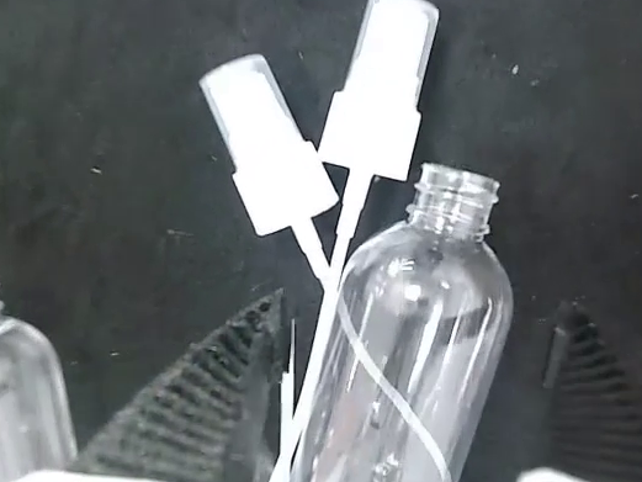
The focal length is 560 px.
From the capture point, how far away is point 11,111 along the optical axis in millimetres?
162

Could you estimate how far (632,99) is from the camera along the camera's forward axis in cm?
14.3

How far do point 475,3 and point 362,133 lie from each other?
0.147 feet

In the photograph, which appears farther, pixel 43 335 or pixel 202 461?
pixel 43 335

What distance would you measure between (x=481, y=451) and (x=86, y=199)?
139mm

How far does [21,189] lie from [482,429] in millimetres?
153

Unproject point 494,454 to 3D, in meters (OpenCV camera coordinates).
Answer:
(0.052, 0.064, 0.168)

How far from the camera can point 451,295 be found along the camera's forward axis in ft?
0.384

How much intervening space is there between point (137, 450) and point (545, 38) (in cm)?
13.2

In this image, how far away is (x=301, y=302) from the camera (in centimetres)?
16.4

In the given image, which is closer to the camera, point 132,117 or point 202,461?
point 202,461

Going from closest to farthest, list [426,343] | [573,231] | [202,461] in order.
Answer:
[202,461], [426,343], [573,231]

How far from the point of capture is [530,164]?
0.490ft

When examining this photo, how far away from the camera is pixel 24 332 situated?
16.3 cm

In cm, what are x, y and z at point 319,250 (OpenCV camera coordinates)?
(0.0, 0.3, 15.1)

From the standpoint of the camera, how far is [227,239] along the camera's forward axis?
0.536 ft

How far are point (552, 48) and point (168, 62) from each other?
10.2 cm

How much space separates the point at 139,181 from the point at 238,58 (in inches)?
1.78

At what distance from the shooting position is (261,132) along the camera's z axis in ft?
0.456

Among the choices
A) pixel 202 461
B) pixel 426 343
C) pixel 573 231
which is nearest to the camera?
pixel 202 461

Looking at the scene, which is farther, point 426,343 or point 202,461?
point 426,343

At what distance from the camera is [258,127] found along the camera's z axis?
0.139m

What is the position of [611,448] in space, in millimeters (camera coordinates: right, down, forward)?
(45, 32, 86)
